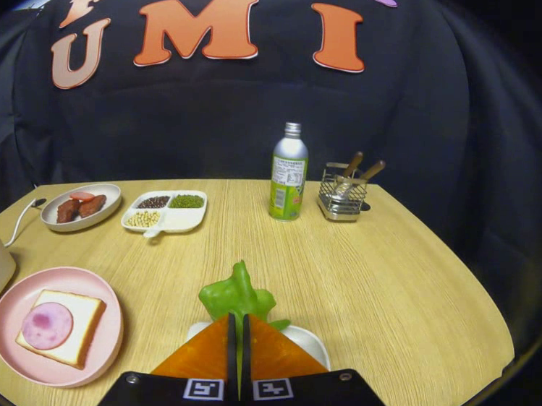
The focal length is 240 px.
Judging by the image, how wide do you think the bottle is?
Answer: 6.3 cm
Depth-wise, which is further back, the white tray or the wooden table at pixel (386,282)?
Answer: the wooden table
